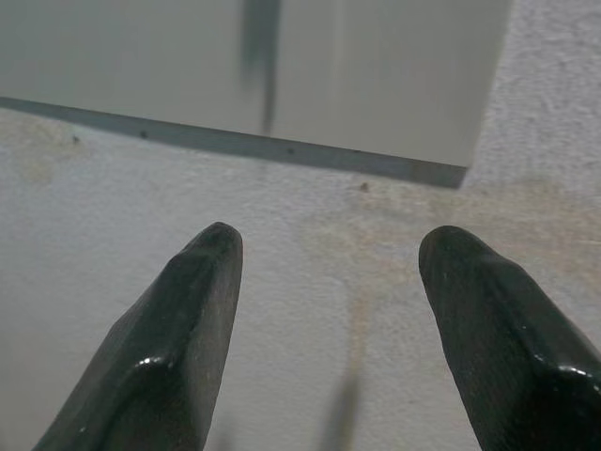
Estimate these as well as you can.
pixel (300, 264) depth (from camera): 18 centimeters.
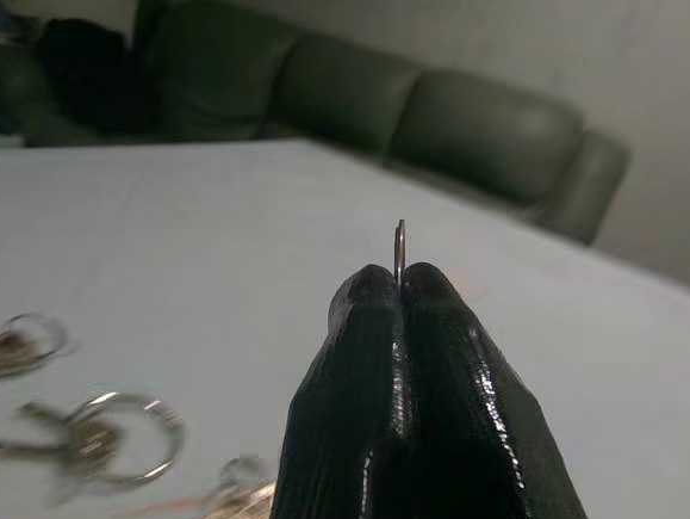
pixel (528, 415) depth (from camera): 6 centimeters.
